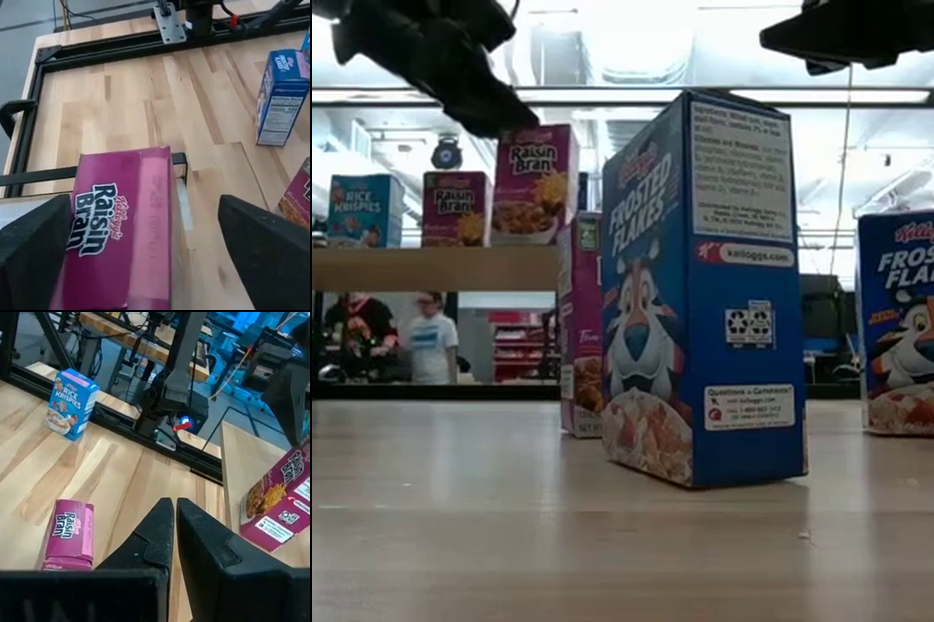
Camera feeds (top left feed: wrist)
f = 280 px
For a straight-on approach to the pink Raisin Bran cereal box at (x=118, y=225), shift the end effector 1.1 cm left and 0.2 cm down.
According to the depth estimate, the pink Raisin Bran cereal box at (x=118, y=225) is 10.0 cm from the camera.
